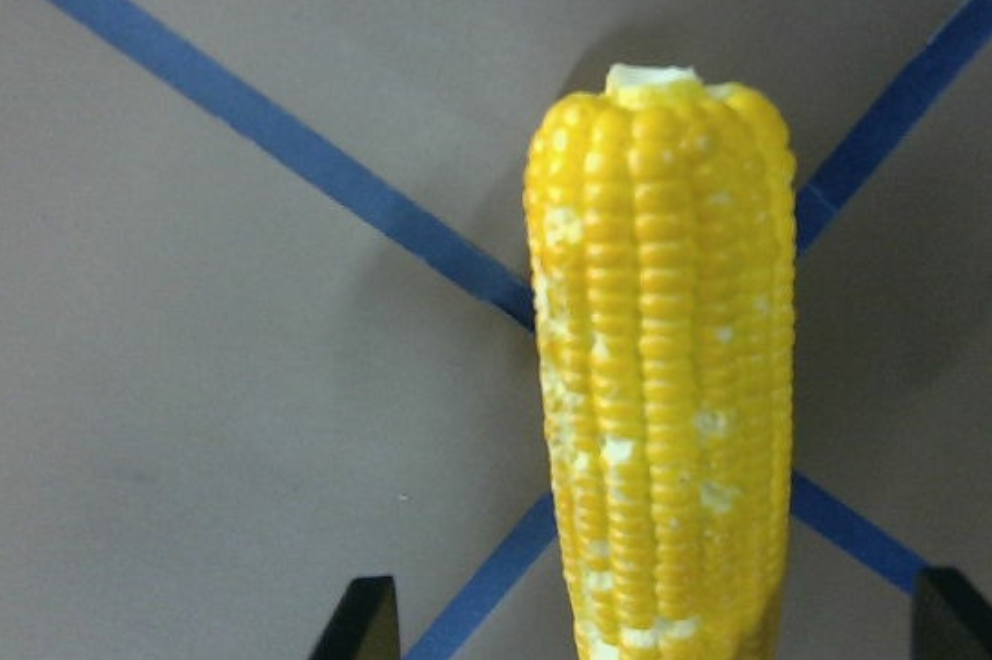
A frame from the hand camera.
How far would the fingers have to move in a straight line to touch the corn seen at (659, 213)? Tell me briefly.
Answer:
Measured at the fingertips, my distance to the corn seen at (659, 213) is 7.4 cm.
